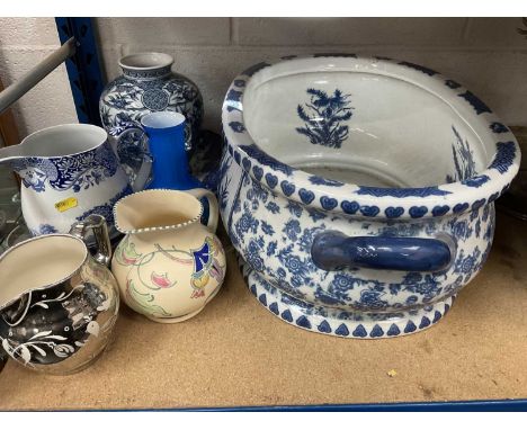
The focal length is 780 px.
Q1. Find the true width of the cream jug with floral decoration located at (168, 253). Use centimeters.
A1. 14.5 centimeters

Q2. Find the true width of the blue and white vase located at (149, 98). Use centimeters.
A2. 16.8 centimeters

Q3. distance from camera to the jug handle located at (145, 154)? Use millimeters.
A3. 1158 millimeters

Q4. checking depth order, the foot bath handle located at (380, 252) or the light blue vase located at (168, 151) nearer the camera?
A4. The foot bath handle

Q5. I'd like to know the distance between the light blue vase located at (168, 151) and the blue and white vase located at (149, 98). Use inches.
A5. 4.2 inches

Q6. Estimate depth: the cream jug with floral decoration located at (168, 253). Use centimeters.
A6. 101.7 centimeters

